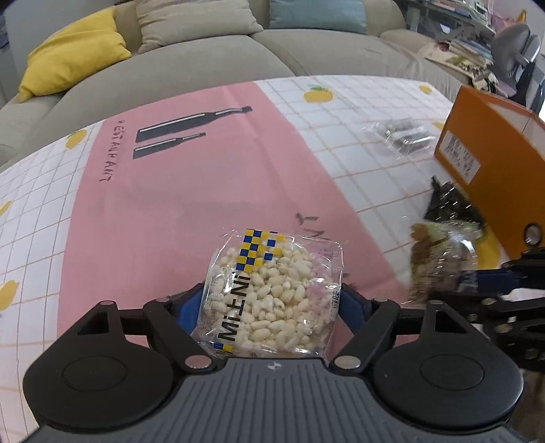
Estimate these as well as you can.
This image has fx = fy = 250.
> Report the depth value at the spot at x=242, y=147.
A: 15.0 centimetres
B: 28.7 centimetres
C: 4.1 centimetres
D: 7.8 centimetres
B
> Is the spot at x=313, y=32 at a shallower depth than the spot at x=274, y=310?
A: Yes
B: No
B
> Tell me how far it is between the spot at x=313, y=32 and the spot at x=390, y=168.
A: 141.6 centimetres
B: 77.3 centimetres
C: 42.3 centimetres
B
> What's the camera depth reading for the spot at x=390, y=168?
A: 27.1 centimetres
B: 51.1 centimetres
A
